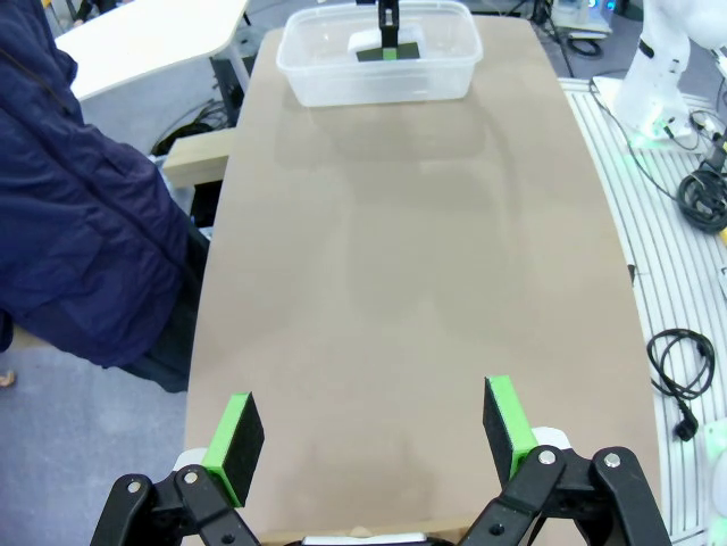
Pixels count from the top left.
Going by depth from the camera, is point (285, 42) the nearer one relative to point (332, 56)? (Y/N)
Y

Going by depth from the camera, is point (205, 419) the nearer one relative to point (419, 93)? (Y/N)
Y

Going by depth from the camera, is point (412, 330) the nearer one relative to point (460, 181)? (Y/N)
Y

